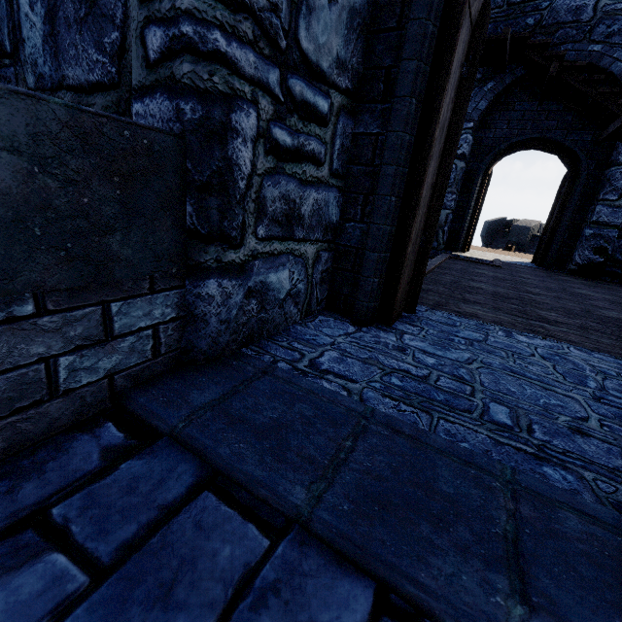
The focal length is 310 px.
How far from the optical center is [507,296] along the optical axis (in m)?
3.94

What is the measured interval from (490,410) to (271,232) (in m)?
1.41

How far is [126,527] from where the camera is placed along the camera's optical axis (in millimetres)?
820

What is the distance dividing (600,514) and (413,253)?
178 centimetres

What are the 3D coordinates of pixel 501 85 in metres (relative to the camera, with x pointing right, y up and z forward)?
(4.22, 5.01, 6.90)

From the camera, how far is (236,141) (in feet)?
4.26

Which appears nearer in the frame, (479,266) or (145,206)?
(145,206)

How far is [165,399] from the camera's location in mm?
1253

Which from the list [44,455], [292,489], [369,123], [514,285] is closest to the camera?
[292,489]

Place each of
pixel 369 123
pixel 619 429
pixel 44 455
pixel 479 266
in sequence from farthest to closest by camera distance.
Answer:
pixel 479 266 → pixel 369 123 → pixel 619 429 → pixel 44 455

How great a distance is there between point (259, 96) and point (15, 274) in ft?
3.65

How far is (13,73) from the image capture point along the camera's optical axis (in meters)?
2.05

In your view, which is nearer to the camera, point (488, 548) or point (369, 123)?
point (488, 548)

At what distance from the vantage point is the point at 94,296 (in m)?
1.08

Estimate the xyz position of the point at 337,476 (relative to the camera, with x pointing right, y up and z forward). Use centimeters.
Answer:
(9, -54, 101)

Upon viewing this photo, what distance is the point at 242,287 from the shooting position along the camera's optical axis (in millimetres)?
1581

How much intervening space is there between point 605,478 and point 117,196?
204 centimetres

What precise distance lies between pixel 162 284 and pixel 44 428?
2.08ft

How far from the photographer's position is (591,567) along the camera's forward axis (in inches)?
33.1

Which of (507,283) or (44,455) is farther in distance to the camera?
(507,283)

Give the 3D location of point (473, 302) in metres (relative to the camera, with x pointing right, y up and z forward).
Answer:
(1.80, 0.09, 3.43)

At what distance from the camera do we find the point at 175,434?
3.67ft

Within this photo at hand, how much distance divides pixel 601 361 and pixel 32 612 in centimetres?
324
